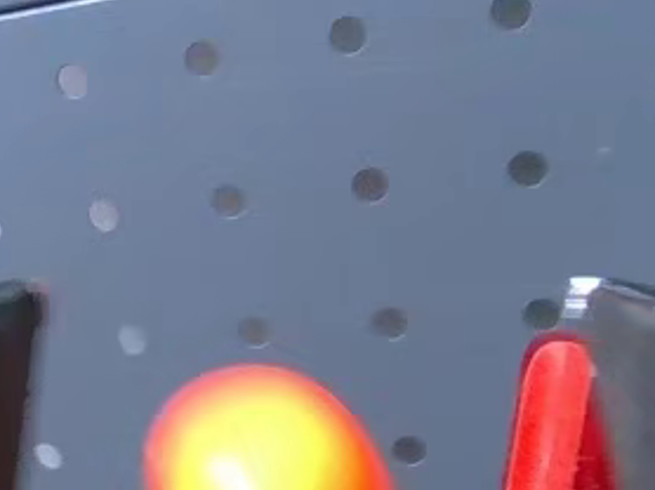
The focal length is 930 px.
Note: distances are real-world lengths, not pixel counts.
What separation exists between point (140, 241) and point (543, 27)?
3.29 inches

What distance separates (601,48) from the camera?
0.156 metres

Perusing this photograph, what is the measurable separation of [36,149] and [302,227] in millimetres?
55

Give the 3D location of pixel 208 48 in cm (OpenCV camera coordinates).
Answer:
(-2.2, -3.6, 16.7)

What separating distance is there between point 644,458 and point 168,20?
112 mm

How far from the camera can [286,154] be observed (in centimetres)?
17.0

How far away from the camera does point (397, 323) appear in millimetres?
175

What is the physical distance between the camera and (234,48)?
0.166 metres

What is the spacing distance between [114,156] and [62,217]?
0.017 metres

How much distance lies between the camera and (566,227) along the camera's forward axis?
0.165 m

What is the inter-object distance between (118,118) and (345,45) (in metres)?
0.045

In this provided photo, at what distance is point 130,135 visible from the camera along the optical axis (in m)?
0.174

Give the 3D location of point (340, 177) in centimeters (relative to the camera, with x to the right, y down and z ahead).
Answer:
(0.2, -1.2, 16.9)

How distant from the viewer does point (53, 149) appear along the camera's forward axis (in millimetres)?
178

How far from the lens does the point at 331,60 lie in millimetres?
163

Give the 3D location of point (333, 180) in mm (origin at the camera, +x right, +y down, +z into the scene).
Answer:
(1, -12, 170)

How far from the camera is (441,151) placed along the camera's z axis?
0.540 feet
